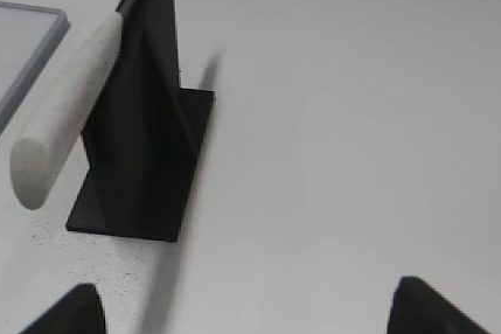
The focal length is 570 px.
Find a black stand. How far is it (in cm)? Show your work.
Location: (144, 132)
Endpoints: (117, 235), (174, 14)
Size in pixels = sqrt((174 - 117)^2 + (235 - 14)^2) = 228 px
Real size ≈ 16.6 cm
Depth = focal length * real size / size in pixels = 570 * 16.6 / 228 = 41.5 cm
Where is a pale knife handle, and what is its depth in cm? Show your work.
Location: (42, 147)
Endpoints: (46, 97), (86, 118)
Size in pixels = sqrt((86 - 46)^2 + (118 - 97)^2) = 45 px
Real size ≈ 2.1 cm
Depth = focal length * real size / size in pixels = 570 * 2.1 / 45 = 26.6 cm
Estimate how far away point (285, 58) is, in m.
0.529
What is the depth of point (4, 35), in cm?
52.8
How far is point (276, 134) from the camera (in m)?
0.467
